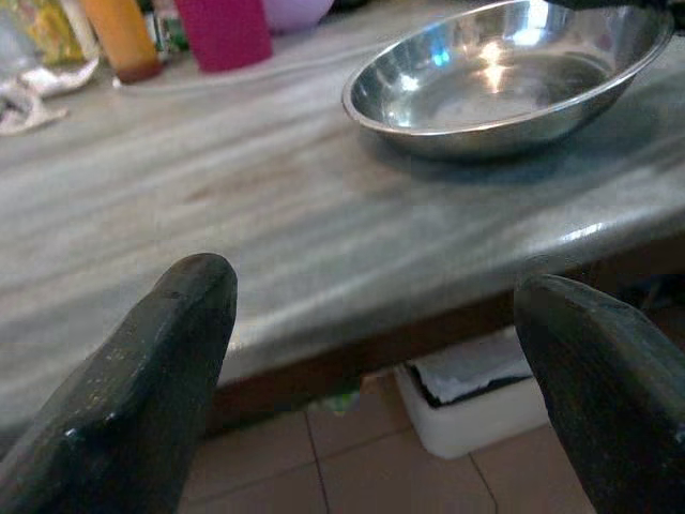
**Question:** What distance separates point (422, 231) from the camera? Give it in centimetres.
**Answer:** 17.6

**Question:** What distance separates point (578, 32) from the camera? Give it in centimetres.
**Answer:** 24.5

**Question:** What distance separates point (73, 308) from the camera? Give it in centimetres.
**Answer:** 17.1

